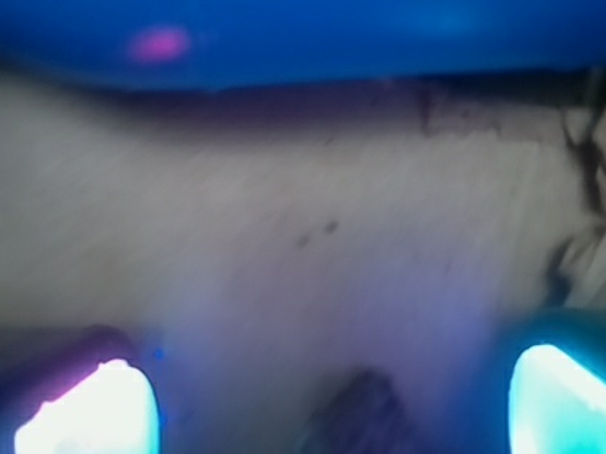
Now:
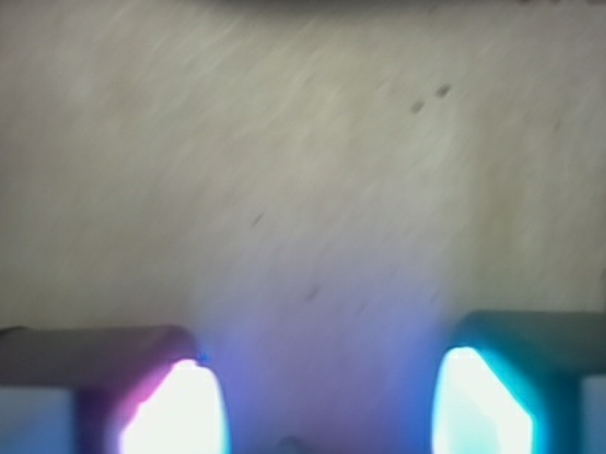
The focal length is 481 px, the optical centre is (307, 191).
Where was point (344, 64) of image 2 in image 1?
[232, 197]
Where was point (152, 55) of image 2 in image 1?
[43, 180]
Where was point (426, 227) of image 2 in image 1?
[304, 359]
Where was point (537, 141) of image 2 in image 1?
[424, 281]
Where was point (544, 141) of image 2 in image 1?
[431, 281]
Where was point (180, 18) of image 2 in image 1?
[71, 143]
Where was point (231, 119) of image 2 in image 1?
[117, 247]
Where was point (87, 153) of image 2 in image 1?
out of view
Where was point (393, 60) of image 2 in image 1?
[283, 194]
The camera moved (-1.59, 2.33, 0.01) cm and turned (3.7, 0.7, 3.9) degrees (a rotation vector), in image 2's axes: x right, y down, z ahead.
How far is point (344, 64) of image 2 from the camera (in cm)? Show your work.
In image 1: (232, 197)
Lens distortion: small
With the camera's turn undone = (232, 197) rotated by (-3.7, -0.7, -3.9) degrees = (227, 233)
Parallax in y = 233 − 64 = 169 px
Pixels from centre = 233 − 191 = 42 px
Depth = (focal length × move down − pixels from centre × move ahead) / parallax = (481 × 2.33 − 42 × 0.01) / 169 = (1120.73 − 0.42) / 169 = 1120.31 / 169 = 6.6 cm
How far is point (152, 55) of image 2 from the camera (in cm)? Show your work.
In image 1: (43, 180)
Lens distortion: small
With the camera's turn undone = (43, 180) rotated by (-3.7, -0.7, -3.9) degrees = (36, 229)
Parallax in y = 229 − 55 = 174 px
Pixels from centre = 229 − 191 = 38 px
Depth = (focal length × move down − pixels from centre × move ahead) / parallax = (481 × 2.33 − 38 × 0.01) / 174 = (1120.73 − 0.38) / 174 = 1120.35 / 174 = 6.4 cm
